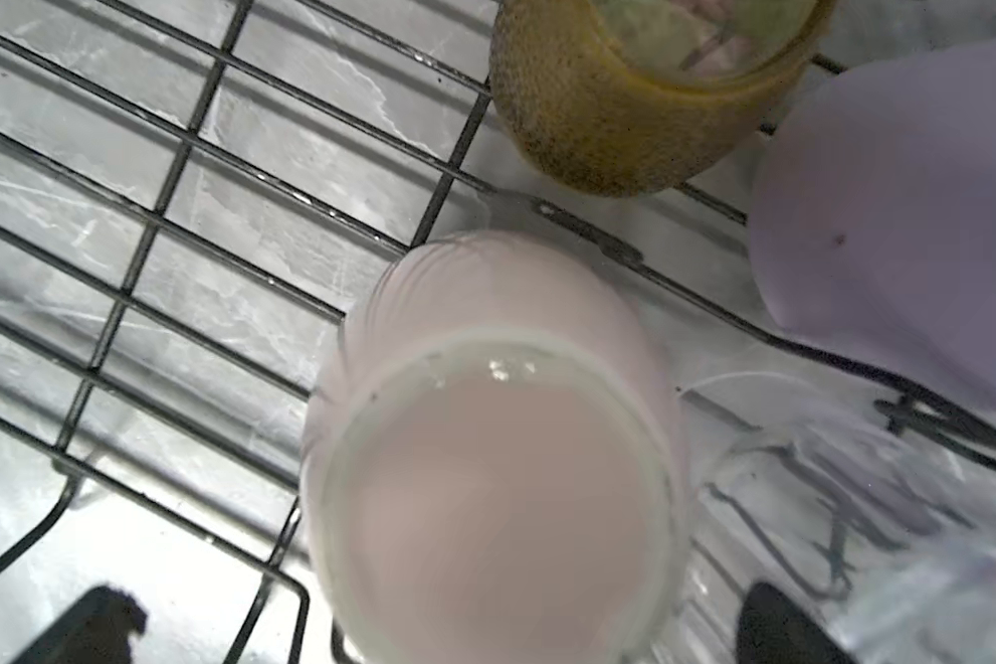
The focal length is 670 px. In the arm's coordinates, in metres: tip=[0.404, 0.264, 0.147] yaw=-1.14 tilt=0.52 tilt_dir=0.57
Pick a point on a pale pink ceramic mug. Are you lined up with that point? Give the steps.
Pale pink ceramic mug: at (491, 440)
Spot straight below the gripper: (421, 605)
Error right in the picture ≈ 0.010 m
Error up in the picture ≈ 0.023 m
Picture right, in the arm's axes = (cos(yaw), sin(yaw)) = (cos(-1.14), sin(-1.14)) = (0.418, -0.909)
Picture up, in the arm's axes = (-sin(yaw), cos(yaw)) = (0.909, 0.418)
Move = error right · picture right + error up · picture up = 0.010 · (0.418, -0.909) + 0.023 · (0.909, 0.418) = (0.025, 0.001) m
Target = tip + move = (0.404, 0.264) + (0.025, 0.001) = (0.429, 0.265) m
Length of the move = √(0.025² + 0.001²) = 0.025 m
Lined up (within 0.02 m)? 0.025 ≥ 0.02, so no
